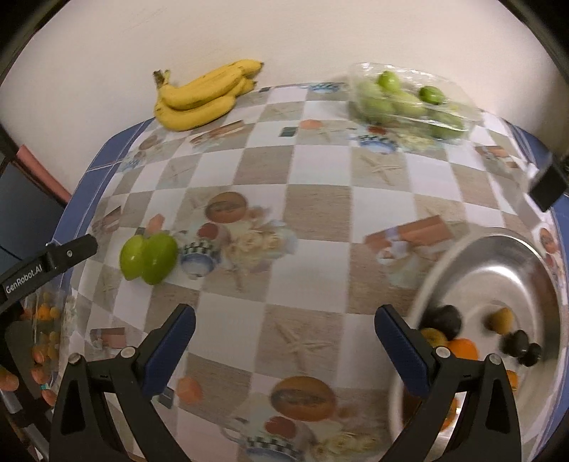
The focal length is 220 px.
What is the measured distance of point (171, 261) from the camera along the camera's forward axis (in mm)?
204

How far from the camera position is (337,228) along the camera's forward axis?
0.195 metres

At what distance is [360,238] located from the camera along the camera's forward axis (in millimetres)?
187

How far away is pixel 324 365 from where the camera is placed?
0.496 feet

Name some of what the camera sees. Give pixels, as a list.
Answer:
- black charger (546, 187)
- steel bowl (505, 263)

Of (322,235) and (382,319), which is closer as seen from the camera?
(382,319)

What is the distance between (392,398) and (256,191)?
0.228 metres

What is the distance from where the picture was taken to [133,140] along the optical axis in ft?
1.272

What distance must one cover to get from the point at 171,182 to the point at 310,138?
19.9 cm

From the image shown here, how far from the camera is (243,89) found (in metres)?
0.330

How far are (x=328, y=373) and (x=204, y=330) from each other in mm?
115

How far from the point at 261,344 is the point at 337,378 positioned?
0.225ft

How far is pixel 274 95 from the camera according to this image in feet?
1.057

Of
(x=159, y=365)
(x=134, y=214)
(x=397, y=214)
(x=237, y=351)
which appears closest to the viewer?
(x=159, y=365)

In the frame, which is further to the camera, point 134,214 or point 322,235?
point 134,214

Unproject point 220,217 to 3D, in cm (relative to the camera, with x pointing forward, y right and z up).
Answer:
(22.8, -6.8, 2.9)

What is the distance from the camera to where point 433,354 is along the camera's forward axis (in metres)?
0.062

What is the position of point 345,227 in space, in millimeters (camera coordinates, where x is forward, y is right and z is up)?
(194, 57, 16)
